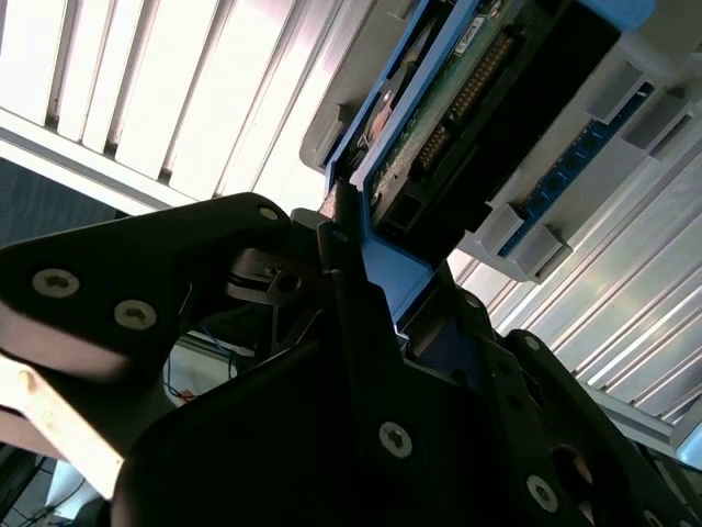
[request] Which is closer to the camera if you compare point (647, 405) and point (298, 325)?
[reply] Point (298, 325), it seems.
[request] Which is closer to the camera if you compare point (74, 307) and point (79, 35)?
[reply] Point (74, 307), it seems.
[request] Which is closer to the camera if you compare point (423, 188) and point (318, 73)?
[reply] Point (423, 188), it seems.
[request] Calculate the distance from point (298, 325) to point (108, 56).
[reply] 0.264 meters or so.
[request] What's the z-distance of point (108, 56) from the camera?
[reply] Around 0.273 meters.
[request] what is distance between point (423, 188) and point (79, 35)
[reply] Somewhere around 0.269 meters.
